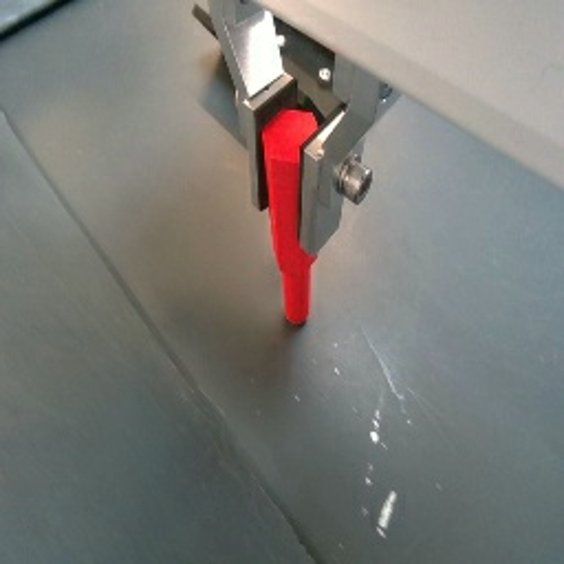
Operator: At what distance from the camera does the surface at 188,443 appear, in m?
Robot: 0.158 m
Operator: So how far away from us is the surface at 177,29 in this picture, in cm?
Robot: 32.2 cm
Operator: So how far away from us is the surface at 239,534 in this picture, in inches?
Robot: 5.6 in
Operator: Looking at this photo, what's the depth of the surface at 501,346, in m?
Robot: 0.203 m
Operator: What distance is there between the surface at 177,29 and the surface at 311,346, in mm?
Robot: 266 mm
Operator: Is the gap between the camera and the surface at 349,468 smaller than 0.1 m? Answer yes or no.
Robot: no
